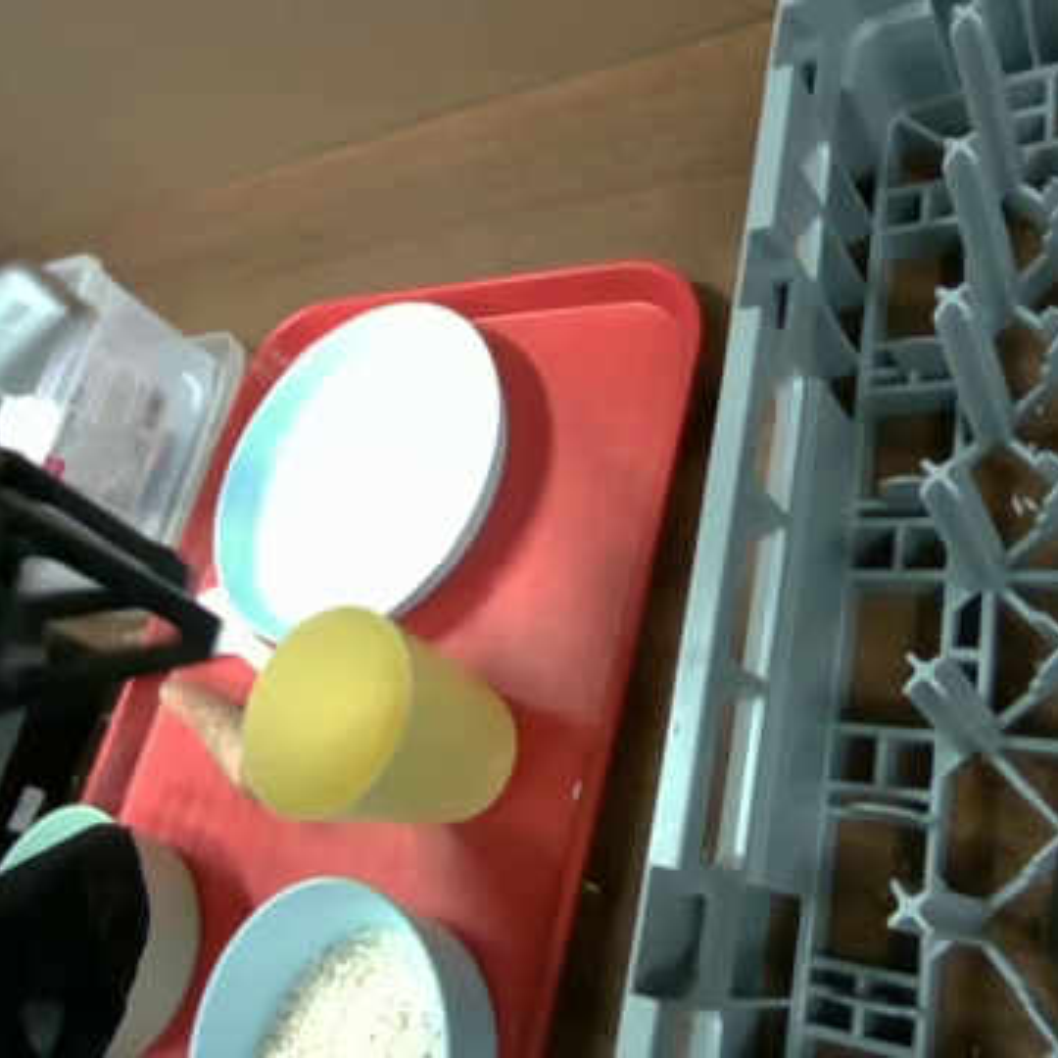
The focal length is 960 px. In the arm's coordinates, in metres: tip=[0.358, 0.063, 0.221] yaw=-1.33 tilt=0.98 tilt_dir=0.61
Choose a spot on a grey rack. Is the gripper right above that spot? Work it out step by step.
Grey rack: at (921, 163)
Going straight down, the gripper lands at: (964, 953)
Offset right in the picture ≈ 0.029 m (measured in the arm's xy plane; from this camera angle, the point appears left of the landing spot)
Offset up in the picture ≈ 0.288 m
Picture right, in the arm's axes = (cos(yaw), sin(yaw)) = (cos(-1.33), sin(-1.33)) = (0.238, -0.971)
Picture up, in the arm's axes = (-sin(yaw), cos(yaw)) = (0.971, 0.238)
Move = offset right × picture right + offset up × picture up = 0.029 × (0.238, -0.971) + 0.288 × (0.971, 0.238) = (0.287, 0.040) m
Target = tip + move = (0.358, 0.063) + (0.287, 0.040) = (0.645, 0.103) m
Length of the move = √(0.287² + 0.040²) = 0.290 m
Lined up (within 0.02 m)? 0.290 ≥ 0.02, so no
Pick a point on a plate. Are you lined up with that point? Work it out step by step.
Plate: at (360, 483)
Going straight down, the gripper lands at: (964, 953)
Offset right in the picture ≈ -0.261 m
Offset up in the picture ≈ 0.221 m
Picture right, in the arm's axes = (cos(yaw), sin(yaw)) = (cos(-1.33), sin(-1.33)) = (0.238, -0.971)
Picture up, in the arm's axes = (-sin(yaw), cos(yaw)) = (0.971, 0.238)
Move = offset right × picture right + offset up × picture up = -0.261 × (0.238, -0.971) + 0.221 × (0.971, 0.238) = (0.152, 0.306) m
Target = tip + move = (0.358, 0.063) + (0.152, 0.306) = (0.510, 0.369) m
Length of the move = √(0.152² + 0.306²) = 0.342 m
Lined up (within 0.02 m)? 0.342 ≥ 0.02, so no
